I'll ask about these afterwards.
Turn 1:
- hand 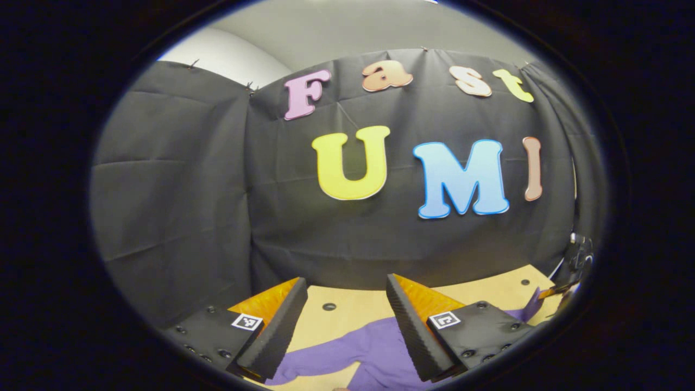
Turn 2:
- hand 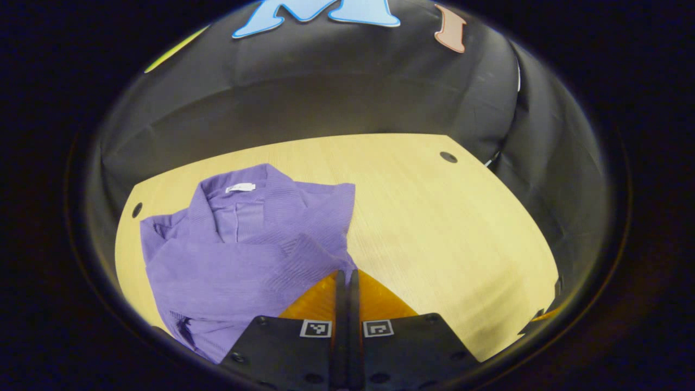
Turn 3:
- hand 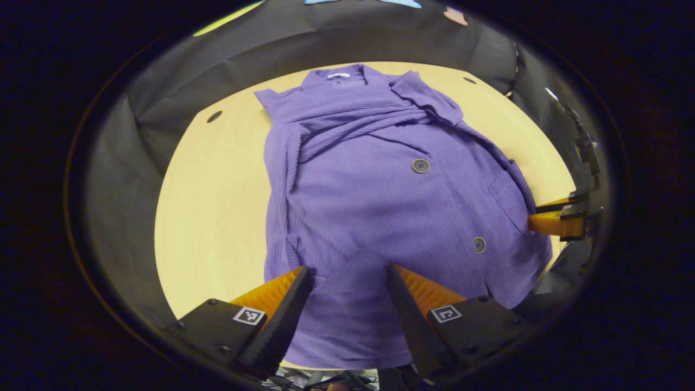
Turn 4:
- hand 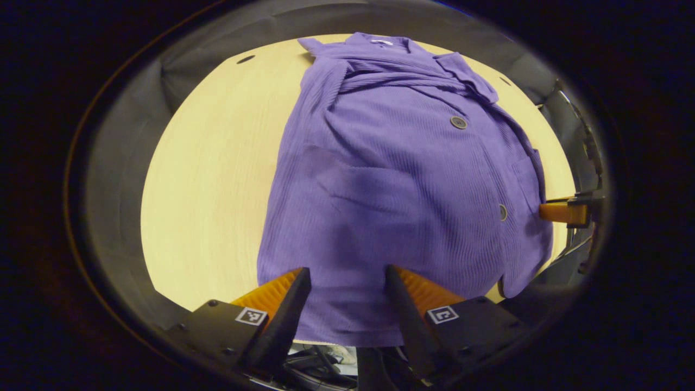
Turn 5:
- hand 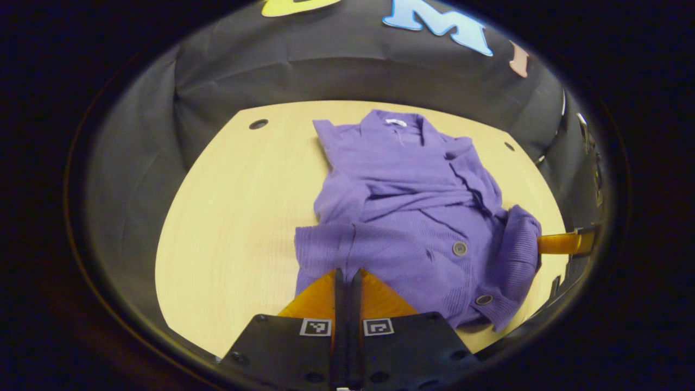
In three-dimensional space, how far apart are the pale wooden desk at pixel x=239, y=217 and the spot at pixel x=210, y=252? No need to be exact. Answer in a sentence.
The Euclidean distance from the pale wooden desk at pixel x=239, y=217 to the spot at pixel x=210, y=252 measures 9 centimetres.

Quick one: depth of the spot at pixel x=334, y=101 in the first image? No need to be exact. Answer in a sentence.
The depth at the spot at pixel x=334, y=101 in the first image is 87 centimetres.

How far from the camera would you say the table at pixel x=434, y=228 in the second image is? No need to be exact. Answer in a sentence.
The table at pixel x=434, y=228 in the second image has a depth from the camera of 25 centimetres.

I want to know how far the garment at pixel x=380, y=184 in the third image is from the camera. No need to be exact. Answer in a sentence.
From the lens, the garment at pixel x=380, y=184 in the third image is about 18 centimetres away.

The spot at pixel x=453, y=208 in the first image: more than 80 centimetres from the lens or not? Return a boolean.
false

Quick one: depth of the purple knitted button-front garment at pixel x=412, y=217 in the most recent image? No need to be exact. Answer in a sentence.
The purple knitted button-front garment at pixel x=412, y=217 in the most recent image appears at a camera distance of 23 centimetres.

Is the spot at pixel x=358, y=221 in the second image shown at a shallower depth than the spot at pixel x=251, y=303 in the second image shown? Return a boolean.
false

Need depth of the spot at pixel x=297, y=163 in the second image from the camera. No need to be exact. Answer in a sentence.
The estimated depth of the spot at pixel x=297, y=163 in the second image from the camera is 35 centimetres.

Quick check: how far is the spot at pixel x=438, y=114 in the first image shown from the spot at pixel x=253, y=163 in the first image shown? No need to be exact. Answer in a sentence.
The spot at pixel x=438, y=114 in the first image shown and the spot at pixel x=253, y=163 in the first image shown sit about 114 centimetres from each other.

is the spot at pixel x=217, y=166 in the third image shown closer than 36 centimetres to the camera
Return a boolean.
true

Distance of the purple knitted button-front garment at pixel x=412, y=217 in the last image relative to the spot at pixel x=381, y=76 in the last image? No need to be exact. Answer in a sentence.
Taking depth into account, the spot at pixel x=381, y=76 in the last image and the purple knitted button-front garment at pixel x=412, y=217 in the last image are 52 centimetres apart.

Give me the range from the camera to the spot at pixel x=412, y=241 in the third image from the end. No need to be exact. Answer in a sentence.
From the lens, the spot at pixel x=412, y=241 in the third image from the end is about 14 centimetres away.

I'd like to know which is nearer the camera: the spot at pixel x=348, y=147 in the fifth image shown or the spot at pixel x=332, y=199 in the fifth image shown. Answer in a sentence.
The spot at pixel x=348, y=147 in the fifth image shown and the spot at pixel x=332, y=199 in the fifth image shown differ in depth, and the closer of them is the spot at pixel x=332, y=199 in the fifth image shown.

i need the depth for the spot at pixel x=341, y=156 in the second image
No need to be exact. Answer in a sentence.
The camera is separated from the spot at pixel x=341, y=156 in the second image by 38 centimetres.

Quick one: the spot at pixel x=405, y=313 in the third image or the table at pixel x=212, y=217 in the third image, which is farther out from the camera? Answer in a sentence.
Measured from the camera, the farther of the table at pixel x=212, y=217 in the third image and the spot at pixel x=405, y=313 in the third image is the table at pixel x=212, y=217 in the third image.

